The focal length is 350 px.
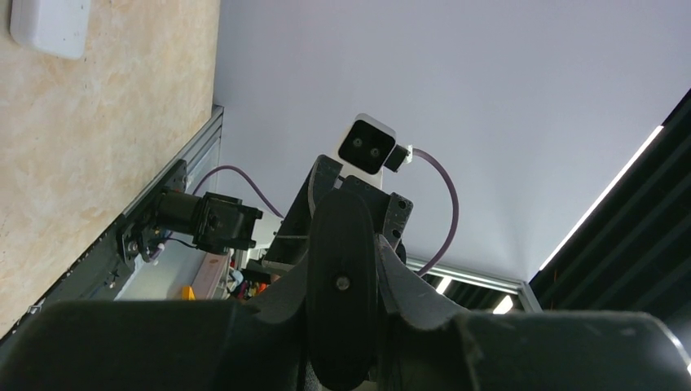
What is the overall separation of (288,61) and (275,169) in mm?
264

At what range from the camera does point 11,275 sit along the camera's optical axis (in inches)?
11.51

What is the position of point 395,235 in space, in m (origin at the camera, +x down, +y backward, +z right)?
(0.031, -0.276, 0.035)

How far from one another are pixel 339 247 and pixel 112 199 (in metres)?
0.440

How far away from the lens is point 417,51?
695 mm

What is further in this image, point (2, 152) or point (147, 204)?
point (147, 204)

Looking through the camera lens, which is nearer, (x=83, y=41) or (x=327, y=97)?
(x=83, y=41)

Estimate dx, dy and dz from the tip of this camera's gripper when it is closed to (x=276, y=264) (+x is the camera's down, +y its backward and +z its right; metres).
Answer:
(0.029, -0.100, -0.053)

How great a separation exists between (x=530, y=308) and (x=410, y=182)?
0.527m

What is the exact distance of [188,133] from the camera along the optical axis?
0.614m

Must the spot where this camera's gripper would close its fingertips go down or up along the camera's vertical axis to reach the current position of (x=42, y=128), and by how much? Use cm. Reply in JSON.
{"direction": "up", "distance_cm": 7.4}

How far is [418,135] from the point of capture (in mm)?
797

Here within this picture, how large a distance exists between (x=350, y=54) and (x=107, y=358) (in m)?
0.733

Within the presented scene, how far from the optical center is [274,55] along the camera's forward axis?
2.318ft

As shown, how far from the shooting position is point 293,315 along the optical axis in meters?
0.074

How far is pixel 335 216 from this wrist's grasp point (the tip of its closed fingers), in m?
0.066

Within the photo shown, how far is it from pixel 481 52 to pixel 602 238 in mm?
1902

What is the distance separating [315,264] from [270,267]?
178 mm

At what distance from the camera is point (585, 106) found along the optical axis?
2.441 ft

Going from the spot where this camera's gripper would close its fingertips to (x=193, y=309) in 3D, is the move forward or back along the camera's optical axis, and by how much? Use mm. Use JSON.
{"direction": "back", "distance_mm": 114}

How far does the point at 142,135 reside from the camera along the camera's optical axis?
45.1 centimetres

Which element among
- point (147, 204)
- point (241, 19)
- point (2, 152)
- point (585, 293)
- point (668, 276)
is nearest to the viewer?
point (2, 152)

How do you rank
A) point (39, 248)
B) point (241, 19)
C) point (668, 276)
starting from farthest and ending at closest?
1. point (668, 276)
2. point (241, 19)
3. point (39, 248)

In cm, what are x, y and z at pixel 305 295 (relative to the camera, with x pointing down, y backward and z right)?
(2.5, -8.9, -1.2)

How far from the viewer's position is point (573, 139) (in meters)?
0.789

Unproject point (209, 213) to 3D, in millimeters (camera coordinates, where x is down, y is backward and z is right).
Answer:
(27, -511, -207)

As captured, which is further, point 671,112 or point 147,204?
point 671,112
